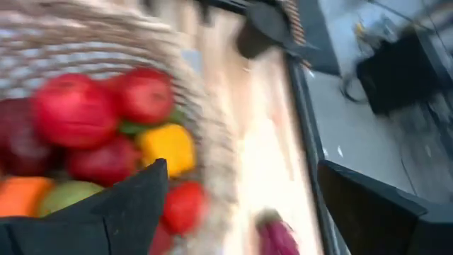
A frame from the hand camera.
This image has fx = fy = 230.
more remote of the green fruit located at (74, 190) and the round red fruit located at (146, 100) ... The round red fruit.
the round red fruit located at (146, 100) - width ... 0.068 meters.
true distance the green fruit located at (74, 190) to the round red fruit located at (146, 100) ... 0.126 meters.
